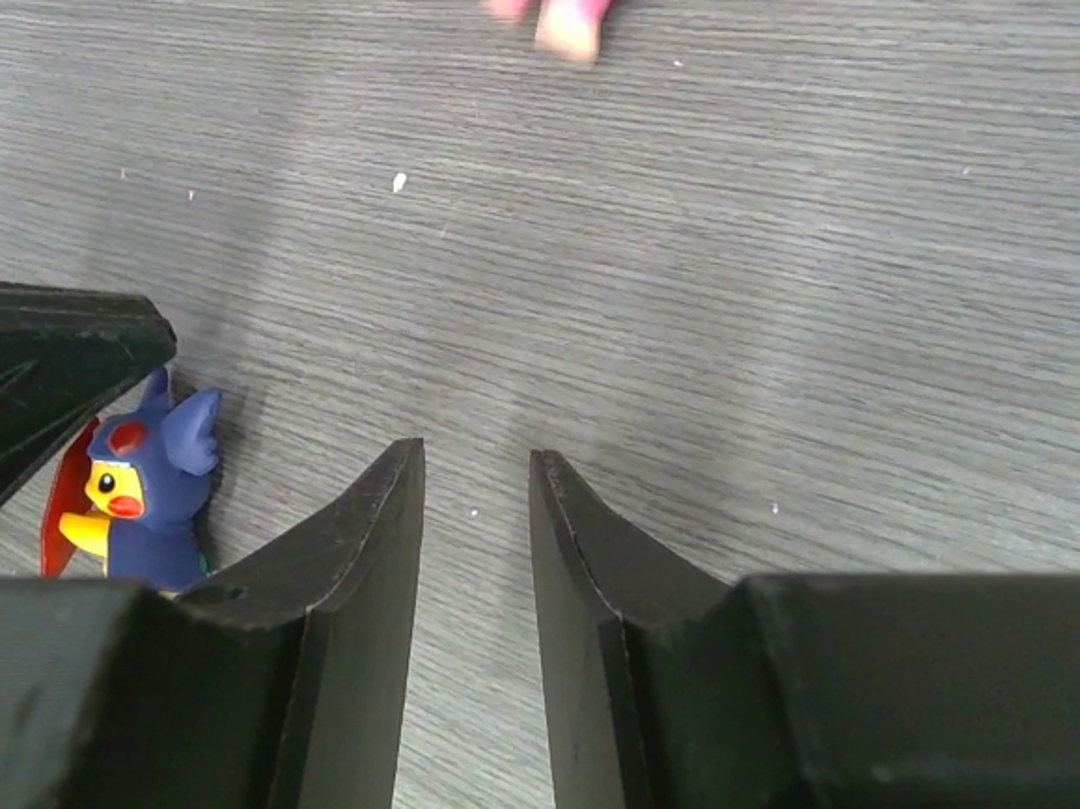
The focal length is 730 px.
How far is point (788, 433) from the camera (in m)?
0.167
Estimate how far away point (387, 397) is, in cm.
20.9
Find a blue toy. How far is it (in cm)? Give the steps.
Pixel: (153, 453)
Edge pixels: (63, 469), (211, 484)
Size in the image = √((211 - 63)² + (484 - 469)²) = 149 px
Physical size ≈ 4.2 cm
Distance from the camera = focal length · physical size / size in the image = 730 · 4.2 / 149 = 20.6 cm
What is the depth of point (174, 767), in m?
0.040
